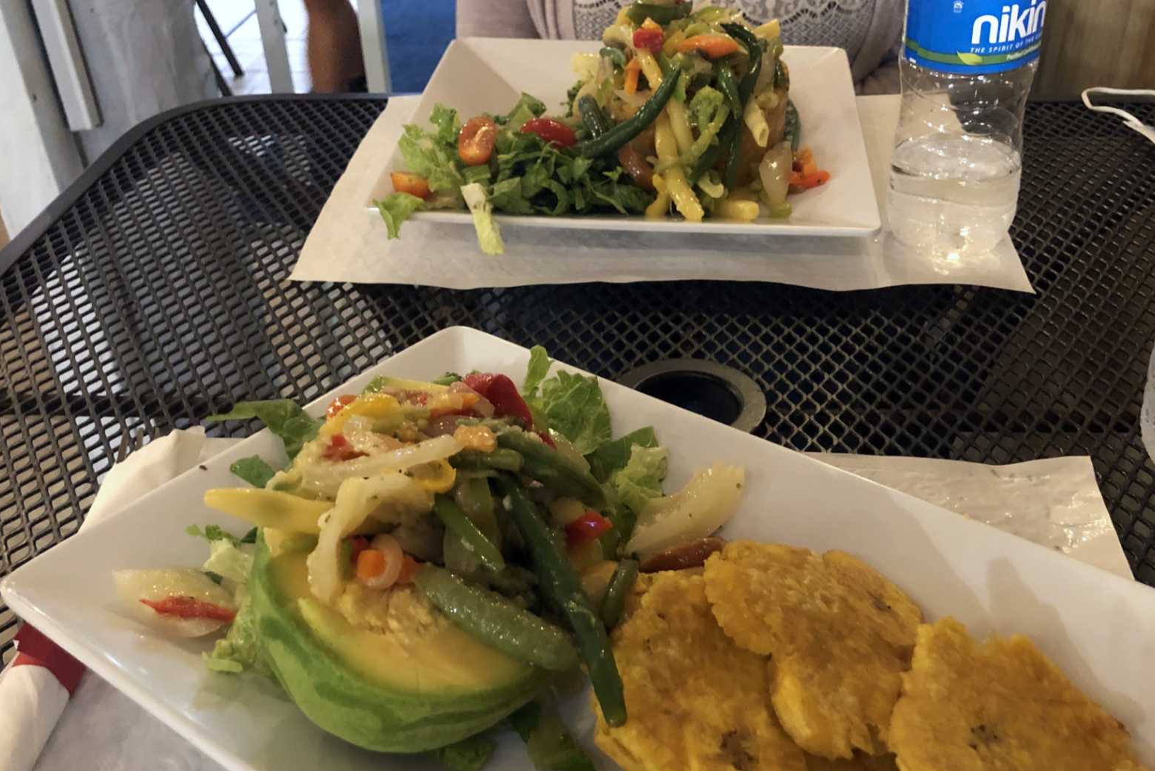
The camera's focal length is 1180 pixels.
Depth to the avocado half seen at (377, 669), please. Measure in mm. Roughly 311 millimetres from the viewpoint.
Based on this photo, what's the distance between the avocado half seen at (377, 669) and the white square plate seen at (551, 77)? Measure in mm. 477 millimetres
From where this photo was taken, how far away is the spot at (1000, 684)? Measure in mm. 312 millimetres or so.
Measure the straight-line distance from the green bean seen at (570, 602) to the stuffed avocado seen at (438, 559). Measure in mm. 41 millimetres or so.
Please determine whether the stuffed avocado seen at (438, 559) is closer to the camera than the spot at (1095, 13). Yes
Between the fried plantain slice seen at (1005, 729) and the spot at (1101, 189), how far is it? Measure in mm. That's roughly 372 millimetres.
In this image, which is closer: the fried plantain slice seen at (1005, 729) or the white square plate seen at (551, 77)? The fried plantain slice is closer.
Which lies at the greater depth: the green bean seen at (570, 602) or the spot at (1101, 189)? The farther one is the spot at (1101, 189).
